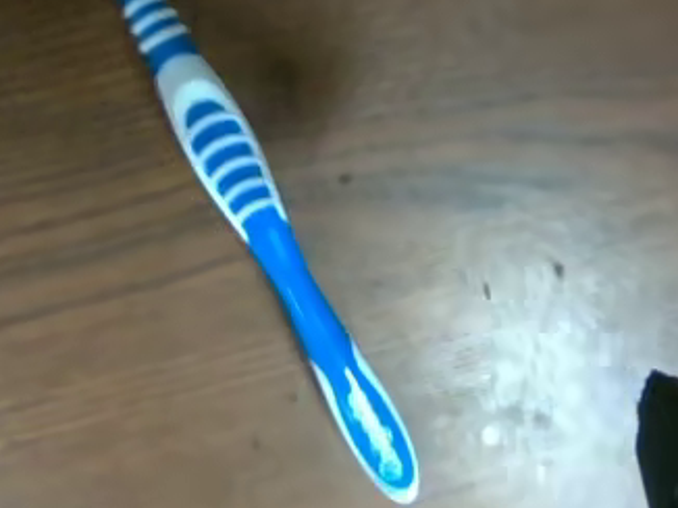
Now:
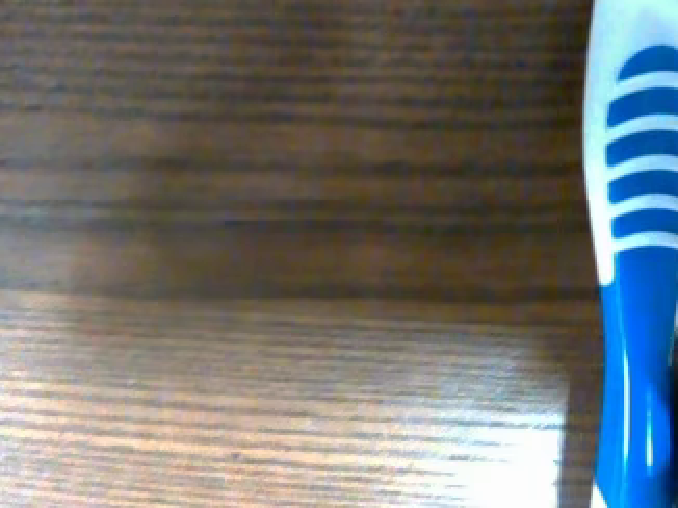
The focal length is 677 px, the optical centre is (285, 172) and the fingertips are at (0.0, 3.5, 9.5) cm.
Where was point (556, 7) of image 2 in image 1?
[117, 98]
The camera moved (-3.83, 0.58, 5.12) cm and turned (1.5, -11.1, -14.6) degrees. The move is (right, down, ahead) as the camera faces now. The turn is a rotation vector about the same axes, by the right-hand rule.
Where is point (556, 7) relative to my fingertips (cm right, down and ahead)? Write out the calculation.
Same point in image 1: (117, 98)
Lens distortion: small
Corrected for the turn = (117, 98) rotated by (-1.5, 11.1, 14.6) degrees = (271, 95)
Disparity in x = 271 − 556 = -285 px
Pixels from centre = 271 − 285 = -14 px
Depth = (focal length × move right − pixels from centre × move ahead) / disparity = (677 × (-3.83) − (-14) × 5.12) / (-285) = (-2592.91 − (-71.68)) / (-285) = -2521.23 / (-285) = 8.8 cm
Right of the camera = (x − centre x) × depth / focal length = (556 − 285) × 8.8 / 677 = 3.5 cm
Down from the camera = (y − centre y) × depth / focal length = (7 − 172) × 8.8 / 677 = -2.1 cm
From the fingertips = (right, down, depth) − fingertips = (3.5, -2.1, 8.8) − (0.0, 3.5, 9.5) = (3.5, -5.6, -0.7) cm
Between the fingers? no
